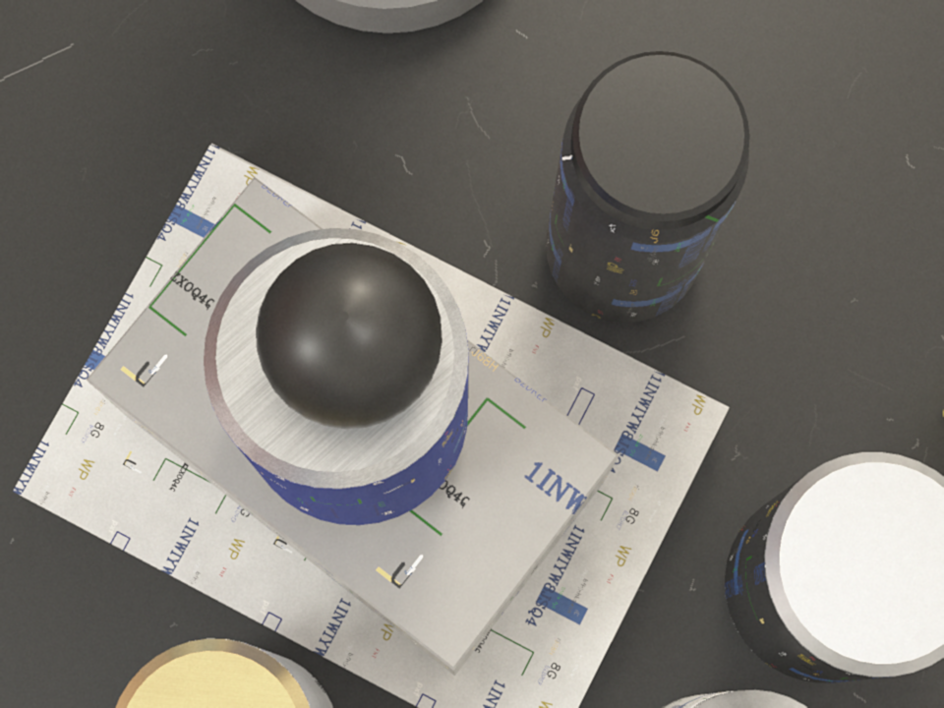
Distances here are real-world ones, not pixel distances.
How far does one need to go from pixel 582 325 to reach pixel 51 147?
8.82 inches

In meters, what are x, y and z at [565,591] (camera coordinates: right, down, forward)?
(0.034, 0.087, 0.707)

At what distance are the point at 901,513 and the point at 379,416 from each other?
21.6 centimetres

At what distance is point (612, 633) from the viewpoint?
2.309ft

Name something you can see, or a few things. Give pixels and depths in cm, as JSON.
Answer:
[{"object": "can", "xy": [844, 571], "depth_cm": 63.1}, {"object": "ball", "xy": [349, 335], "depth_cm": 48.5}]

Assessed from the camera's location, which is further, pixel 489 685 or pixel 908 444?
pixel 908 444

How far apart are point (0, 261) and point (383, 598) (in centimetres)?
23.6

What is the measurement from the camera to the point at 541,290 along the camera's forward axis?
761mm

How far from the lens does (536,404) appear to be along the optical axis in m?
0.64

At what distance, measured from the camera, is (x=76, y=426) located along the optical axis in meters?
0.72

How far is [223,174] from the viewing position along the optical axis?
2.414ft

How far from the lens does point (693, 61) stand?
2.029ft

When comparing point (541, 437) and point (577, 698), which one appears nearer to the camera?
point (541, 437)

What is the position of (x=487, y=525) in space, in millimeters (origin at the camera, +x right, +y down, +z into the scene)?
(5, 57, 635)

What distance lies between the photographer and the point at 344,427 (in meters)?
0.50

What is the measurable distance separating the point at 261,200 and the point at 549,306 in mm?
150

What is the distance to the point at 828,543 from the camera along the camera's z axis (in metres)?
0.63

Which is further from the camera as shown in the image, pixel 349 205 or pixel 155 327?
pixel 349 205
